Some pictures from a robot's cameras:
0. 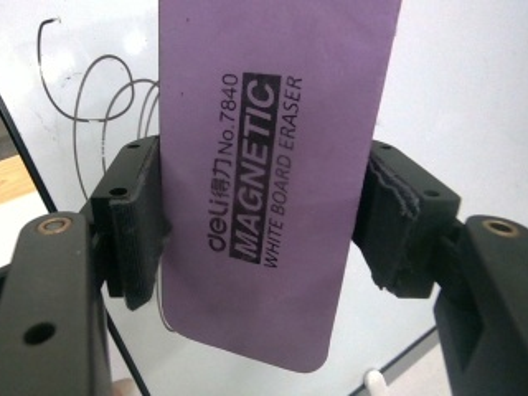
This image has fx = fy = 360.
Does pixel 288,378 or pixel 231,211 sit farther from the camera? Pixel 288,378
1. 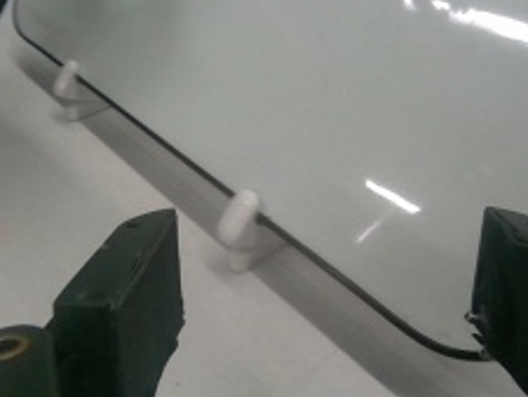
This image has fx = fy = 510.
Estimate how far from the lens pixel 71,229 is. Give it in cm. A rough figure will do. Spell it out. Twenty-five centimetres
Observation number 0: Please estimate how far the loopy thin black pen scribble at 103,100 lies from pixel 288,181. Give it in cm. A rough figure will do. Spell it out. Nine centimetres
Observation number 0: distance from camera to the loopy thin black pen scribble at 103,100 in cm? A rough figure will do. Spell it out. Fourteen centimetres
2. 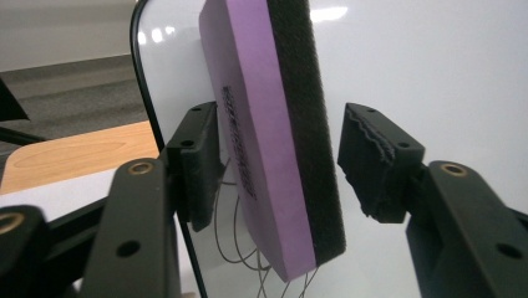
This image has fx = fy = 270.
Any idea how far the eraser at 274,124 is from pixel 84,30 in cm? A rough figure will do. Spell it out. One hundred forty-seven centimetres
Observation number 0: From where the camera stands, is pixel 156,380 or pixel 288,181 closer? Pixel 288,181
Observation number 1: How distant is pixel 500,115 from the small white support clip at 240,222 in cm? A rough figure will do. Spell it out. Ten centimetres
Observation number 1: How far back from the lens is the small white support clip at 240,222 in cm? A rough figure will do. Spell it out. Twenty centimetres
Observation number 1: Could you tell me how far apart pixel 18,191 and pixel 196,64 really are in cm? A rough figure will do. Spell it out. Twelve centimetres
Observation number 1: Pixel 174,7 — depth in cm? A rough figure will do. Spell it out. Twenty-five centimetres
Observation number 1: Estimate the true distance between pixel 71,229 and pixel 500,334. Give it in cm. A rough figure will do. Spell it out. Twenty-one centimetres
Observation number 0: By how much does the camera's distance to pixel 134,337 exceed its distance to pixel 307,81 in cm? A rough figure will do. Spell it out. Seven centimetres
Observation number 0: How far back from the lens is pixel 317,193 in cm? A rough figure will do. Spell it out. Nine centimetres
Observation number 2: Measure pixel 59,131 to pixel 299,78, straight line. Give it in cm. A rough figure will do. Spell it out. One hundred thirty-four centimetres
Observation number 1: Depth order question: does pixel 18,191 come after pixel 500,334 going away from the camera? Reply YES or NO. YES
